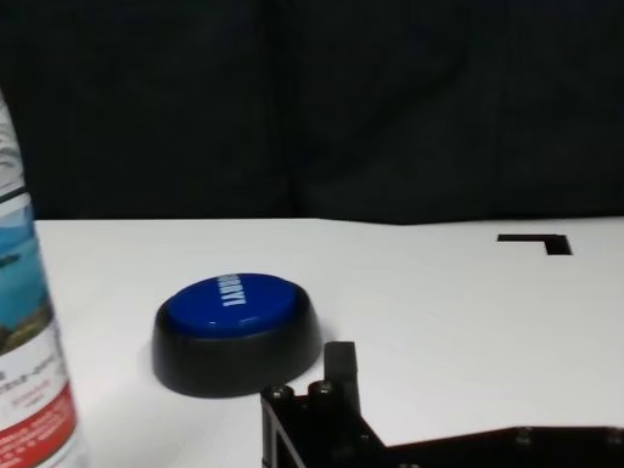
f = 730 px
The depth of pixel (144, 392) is 357 mm.
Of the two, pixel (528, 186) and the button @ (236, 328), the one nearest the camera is the button @ (236, 328).
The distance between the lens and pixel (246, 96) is 585 mm.
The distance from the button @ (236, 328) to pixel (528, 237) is 264 mm.
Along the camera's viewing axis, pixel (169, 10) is 558 mm out.
